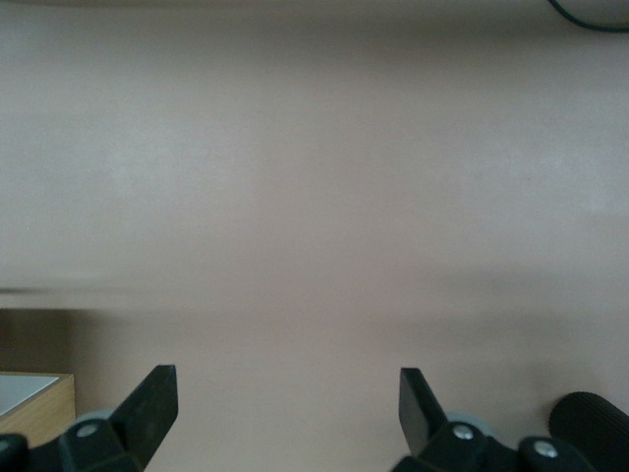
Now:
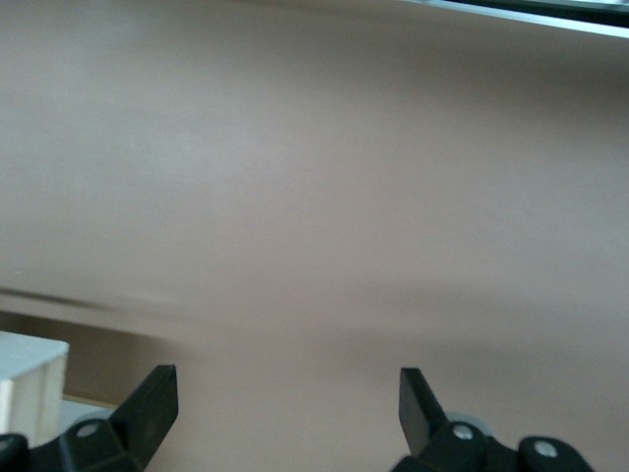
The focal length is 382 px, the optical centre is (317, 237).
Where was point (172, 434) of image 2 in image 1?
[115, 392]
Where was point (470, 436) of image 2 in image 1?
on the gripper
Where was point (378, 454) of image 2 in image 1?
[293, 383]
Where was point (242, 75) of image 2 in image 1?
[122, 73]
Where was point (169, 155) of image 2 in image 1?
[72, 152]
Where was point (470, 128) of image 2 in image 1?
[323, 89]
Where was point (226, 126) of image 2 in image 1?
[116, 119]
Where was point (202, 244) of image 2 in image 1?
[113, 224]
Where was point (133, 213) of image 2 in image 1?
[49, 207]
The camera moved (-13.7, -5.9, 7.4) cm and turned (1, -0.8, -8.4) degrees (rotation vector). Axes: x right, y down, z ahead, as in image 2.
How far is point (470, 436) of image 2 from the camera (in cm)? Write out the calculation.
Match in image 1: it moves with the camera, so can't triangulate
Depth by eye ≈ 10.1 cm
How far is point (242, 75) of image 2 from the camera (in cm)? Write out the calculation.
Match in image 1: (122, 73)
Lens distortion: small
With the camera's turn undone = (122, 73) rotated by (-1, 0.8, 8.4) degrees = (155, 56)
Parallax in x = 155 - 242 = -87 px
Pixels from centre = 155 - 317 = -162 px
Depth = (focal length * move right - pixels from centre * move ahead) / parallax = (382 * (-13.7) - (-162) * 7.4) / (-87) = (-5233.4 - (-1198.8)) / (-87) = -4034.6 / (-87) = 46.4 cm
